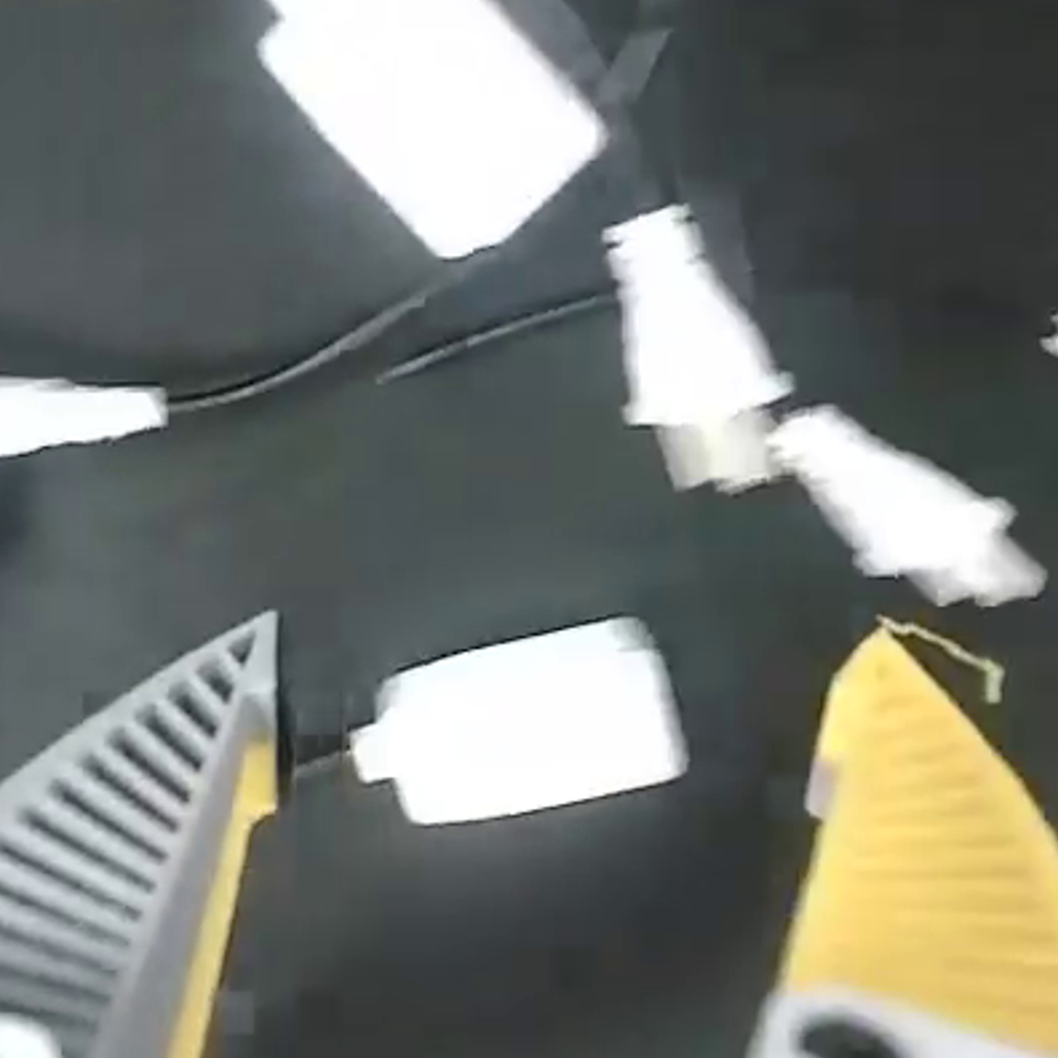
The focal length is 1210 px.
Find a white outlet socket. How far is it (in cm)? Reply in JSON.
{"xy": [522, 728], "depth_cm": 24.2}
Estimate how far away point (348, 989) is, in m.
0.276
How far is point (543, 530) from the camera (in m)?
0.246
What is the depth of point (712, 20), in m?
0.220
